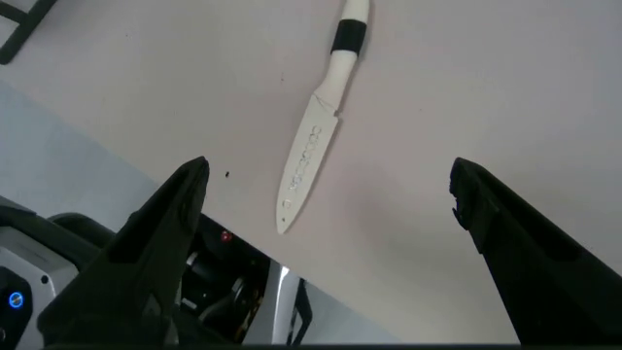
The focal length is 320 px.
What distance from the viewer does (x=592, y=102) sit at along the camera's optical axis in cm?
21.8

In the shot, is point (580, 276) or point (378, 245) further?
point (378, 245)

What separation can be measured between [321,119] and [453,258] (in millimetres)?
143

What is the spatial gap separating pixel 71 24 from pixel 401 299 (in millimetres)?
361

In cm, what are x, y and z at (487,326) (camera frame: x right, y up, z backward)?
(13.3, -11.3, -23.5)

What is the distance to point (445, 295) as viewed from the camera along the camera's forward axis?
0.782 ft

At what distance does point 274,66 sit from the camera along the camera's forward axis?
249mm

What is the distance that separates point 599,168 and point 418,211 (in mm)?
126

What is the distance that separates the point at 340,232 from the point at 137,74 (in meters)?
0.21

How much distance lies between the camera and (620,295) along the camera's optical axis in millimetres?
65

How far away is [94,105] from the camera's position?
27.3 centimetres

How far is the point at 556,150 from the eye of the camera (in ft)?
0.73

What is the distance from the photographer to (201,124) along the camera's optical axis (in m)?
0.26

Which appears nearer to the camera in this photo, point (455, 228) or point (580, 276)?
point (580, 276)

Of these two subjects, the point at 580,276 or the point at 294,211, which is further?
the point at 294,211

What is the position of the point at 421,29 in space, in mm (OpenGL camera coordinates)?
(82, 107, -232)

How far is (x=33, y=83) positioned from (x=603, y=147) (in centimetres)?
46.1

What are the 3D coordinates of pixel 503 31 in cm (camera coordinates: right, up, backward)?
(13.9, 10.3, -22.5)

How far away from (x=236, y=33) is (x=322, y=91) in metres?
0.09

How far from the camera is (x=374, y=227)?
24.3 cm

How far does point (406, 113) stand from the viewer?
0.24 meters
